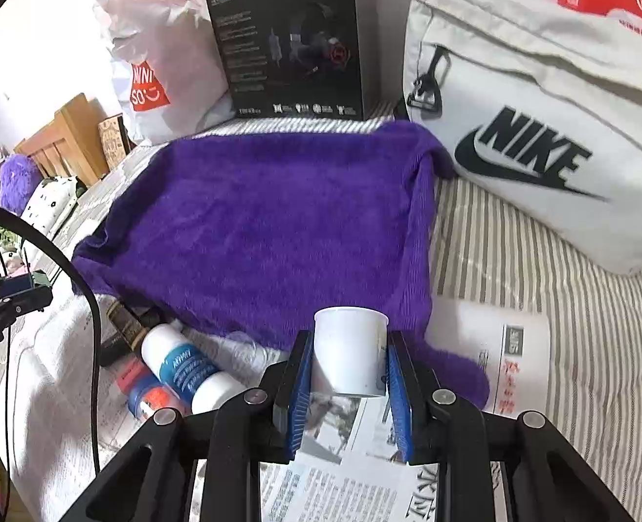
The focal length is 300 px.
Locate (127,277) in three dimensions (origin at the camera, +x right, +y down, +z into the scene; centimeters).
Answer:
(-16.1, 1.3, 21.2)

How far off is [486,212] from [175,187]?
0.350 m

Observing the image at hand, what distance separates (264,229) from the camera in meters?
0.262

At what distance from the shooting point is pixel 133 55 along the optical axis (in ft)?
0.906

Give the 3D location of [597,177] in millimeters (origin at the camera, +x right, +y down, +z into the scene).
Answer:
(203, -64, 146)

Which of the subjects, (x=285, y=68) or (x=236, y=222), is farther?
(x=285, y=68)

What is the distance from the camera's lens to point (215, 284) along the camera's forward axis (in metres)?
0.233

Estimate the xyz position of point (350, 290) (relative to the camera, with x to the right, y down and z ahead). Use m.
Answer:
(0.021, 0.021, 0.210)

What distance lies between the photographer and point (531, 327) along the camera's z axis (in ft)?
0.523

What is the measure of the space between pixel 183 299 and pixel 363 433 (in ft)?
0.469

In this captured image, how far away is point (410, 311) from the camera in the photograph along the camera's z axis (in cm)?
15.6

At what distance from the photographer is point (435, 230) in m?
0.239

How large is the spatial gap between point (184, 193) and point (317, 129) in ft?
0.626

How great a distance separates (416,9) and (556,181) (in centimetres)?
20.5

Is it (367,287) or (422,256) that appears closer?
(422,256)

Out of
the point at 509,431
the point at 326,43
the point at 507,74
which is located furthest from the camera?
the point at 326,43

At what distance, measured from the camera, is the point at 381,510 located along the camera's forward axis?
0.395ft

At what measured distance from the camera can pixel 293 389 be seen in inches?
3.05

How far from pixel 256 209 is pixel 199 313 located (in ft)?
0.415

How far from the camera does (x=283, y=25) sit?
29.0 cm

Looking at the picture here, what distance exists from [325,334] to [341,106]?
0.351 m

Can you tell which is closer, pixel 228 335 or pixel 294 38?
pixel 228 335

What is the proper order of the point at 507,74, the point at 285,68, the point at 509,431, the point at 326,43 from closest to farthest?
the point at 509,431
the point at 507,74
the point at 326,43
the point at 285,68
